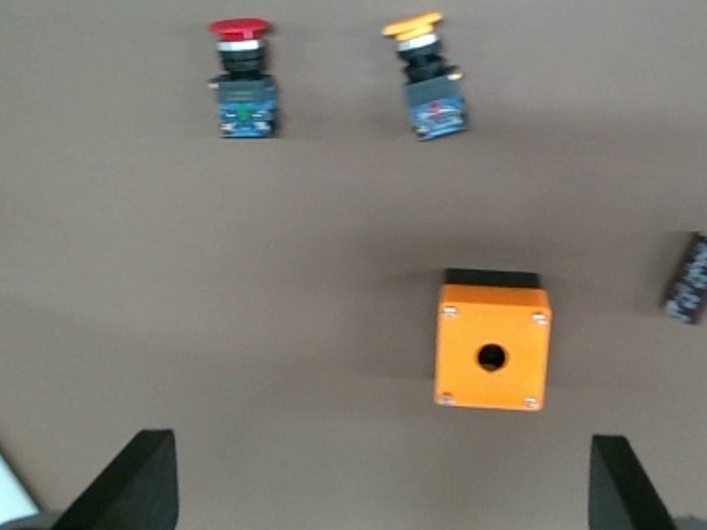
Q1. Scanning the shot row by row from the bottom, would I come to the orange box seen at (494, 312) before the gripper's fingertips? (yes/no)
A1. no

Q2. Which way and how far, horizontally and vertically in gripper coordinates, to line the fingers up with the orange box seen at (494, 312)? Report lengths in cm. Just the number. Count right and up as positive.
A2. (5, -5)

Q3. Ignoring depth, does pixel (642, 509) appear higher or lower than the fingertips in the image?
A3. lower

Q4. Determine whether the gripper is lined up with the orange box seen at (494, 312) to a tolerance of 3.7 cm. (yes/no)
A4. no

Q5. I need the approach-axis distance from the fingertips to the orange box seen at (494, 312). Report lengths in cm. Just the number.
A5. 30

